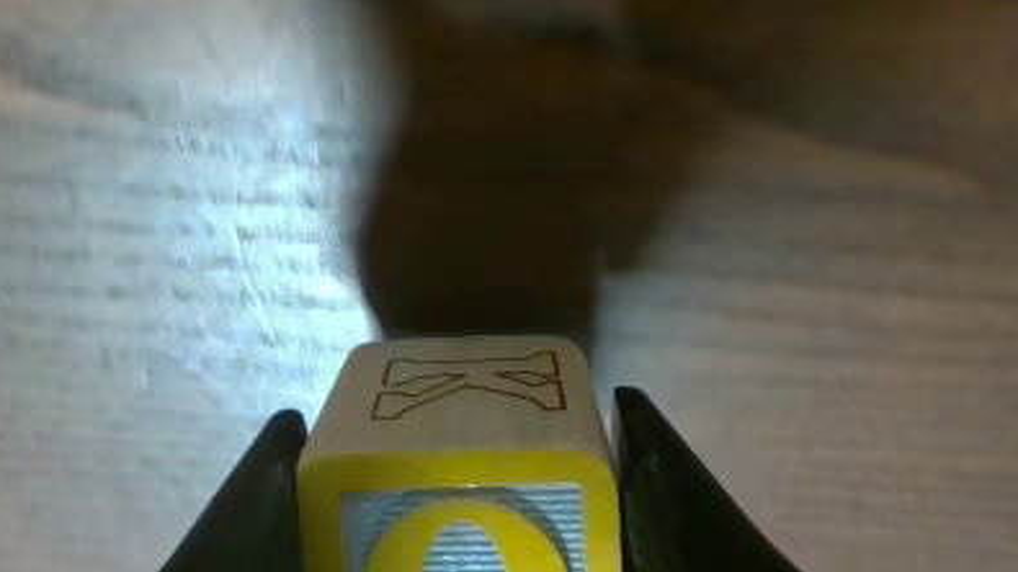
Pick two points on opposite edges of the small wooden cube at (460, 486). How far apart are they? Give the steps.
Physical size ≈ 3.0 cm
Endpoints: (300, 486), (614, 486)
Size in pixels = 614 - 300 = 314 px
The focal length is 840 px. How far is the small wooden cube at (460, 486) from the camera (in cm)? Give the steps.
Distance from the camera = focal length × physical size / size in pixels = 840 × 3.0 / 314 = 8.0 cm
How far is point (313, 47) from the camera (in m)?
0.097
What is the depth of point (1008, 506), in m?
0.124
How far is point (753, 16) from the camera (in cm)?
9.3
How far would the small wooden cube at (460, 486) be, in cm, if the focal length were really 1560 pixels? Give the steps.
Distance from the camera = focal length × physical size / size in pixels = 1560 × 3.0 / 314 = 14.9 cm
